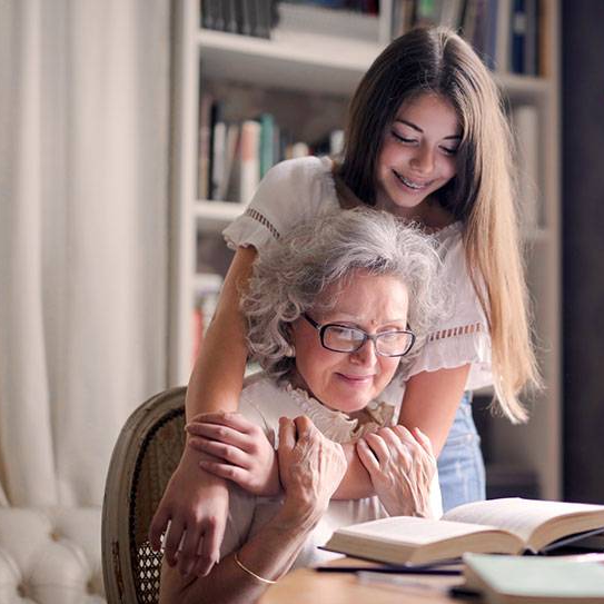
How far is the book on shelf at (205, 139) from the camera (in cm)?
278.5
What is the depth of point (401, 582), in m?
1.056
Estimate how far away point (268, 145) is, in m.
2.861
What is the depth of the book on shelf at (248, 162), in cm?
281.4
